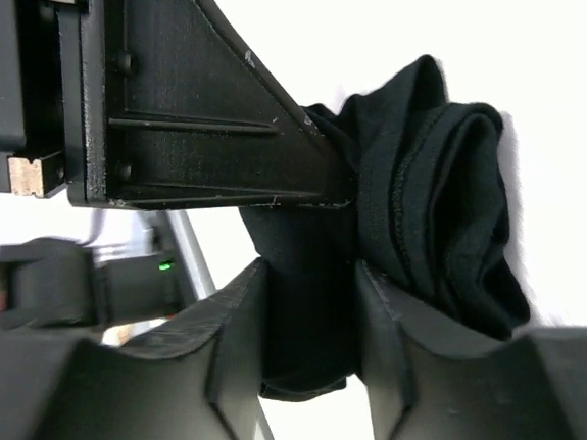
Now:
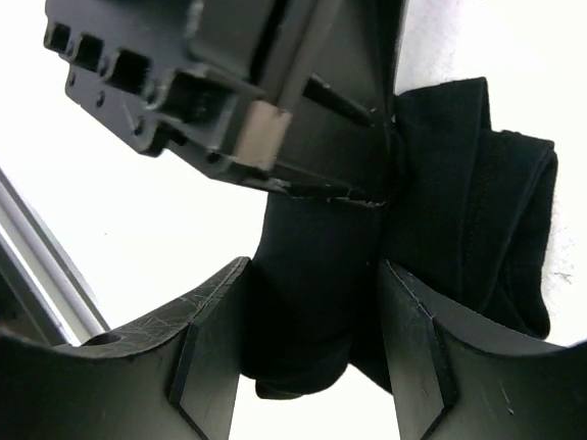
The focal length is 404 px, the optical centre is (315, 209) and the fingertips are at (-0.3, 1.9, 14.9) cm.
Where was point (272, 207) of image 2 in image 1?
[245, 218]
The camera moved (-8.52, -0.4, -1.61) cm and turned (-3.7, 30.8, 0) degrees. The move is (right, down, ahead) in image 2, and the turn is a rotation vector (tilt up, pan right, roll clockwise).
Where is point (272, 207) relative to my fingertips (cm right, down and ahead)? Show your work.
Match in image 1: (245, 218)
Lens distortion: small
Without the rotation = (245, 218) rotated by (3.7, -30.8, 0) degrees = (-32, 190)
Disparity in x = -32 - 272 = -304 px
Pixels from centre = -32 - 315 = -347 px
Depth = (focal length * move right - pixels from centre * move ahead) / disparity = (404 * (-8.52) - (-347) * (-1.61)) / (-304) = (-3442.08 - 558.67) / (-304) = -4000.75 / (-304) = 13.2 cm
Right of the camera = (x - centre x) * depth / focal length = (272 - 315) * 13.2 / 404 = -1.4 cm
Down from the camera = (y - centre y) * depth / focal length = (207 - 209) * 13.2 / 404 = -0.1 cm
Offset = (right, down, depth) - fingertips = (-1.4, -0.1, 13.2) - (-0.3, 1.9, 14.9) = (-1.1, -2.0, -1.7) cm
Would closing now pinch that exact spot? no
